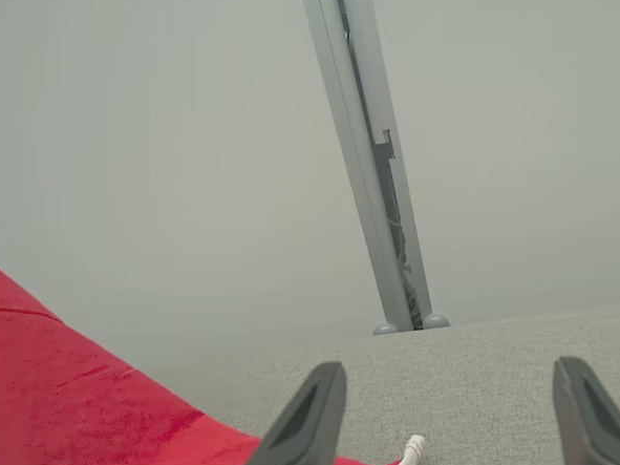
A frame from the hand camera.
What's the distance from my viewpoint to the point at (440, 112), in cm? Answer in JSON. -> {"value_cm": 63.4}
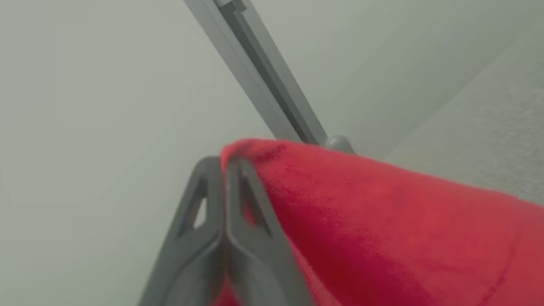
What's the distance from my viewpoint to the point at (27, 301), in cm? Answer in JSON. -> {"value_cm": 50.0}
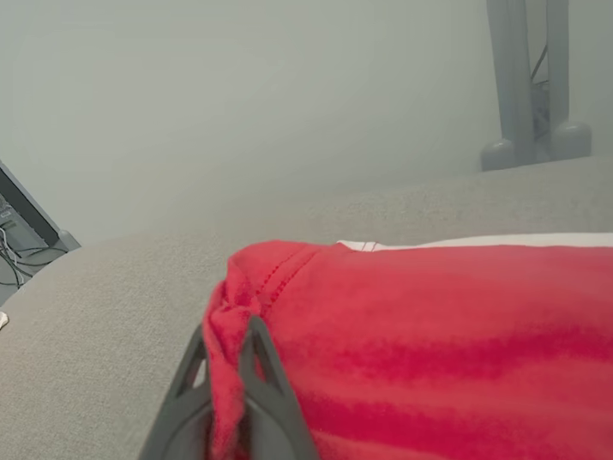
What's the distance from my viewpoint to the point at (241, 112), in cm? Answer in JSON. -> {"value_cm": 63.0}
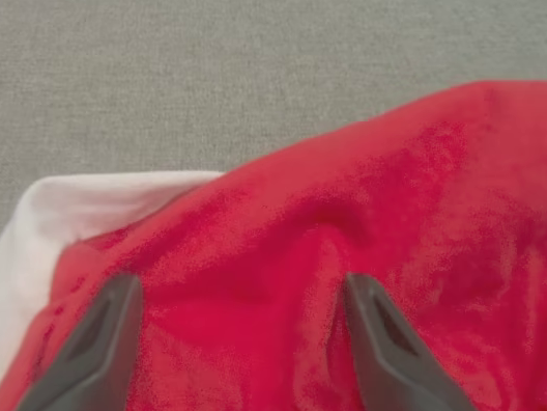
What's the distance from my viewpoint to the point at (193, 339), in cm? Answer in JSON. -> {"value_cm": 10.6}
